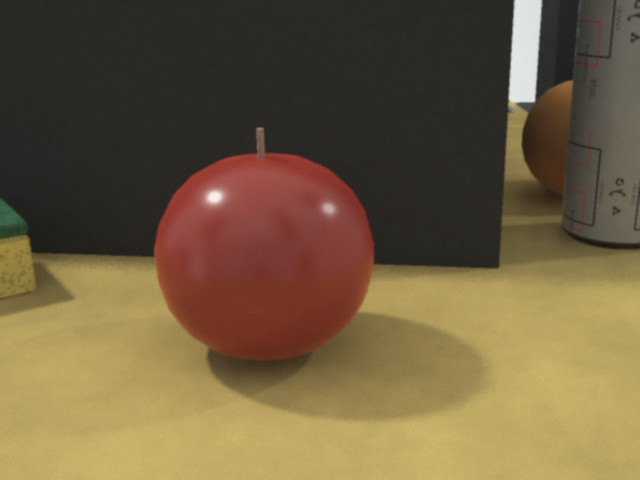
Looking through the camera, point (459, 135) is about 0.354 meters away.
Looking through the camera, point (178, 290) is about 0.261 meters away.
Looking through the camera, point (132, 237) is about 0.393 meters away.
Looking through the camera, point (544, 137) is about 0.455 meters away.
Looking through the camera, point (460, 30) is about 0.339 meters away.
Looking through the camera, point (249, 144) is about 0.369 meters away.
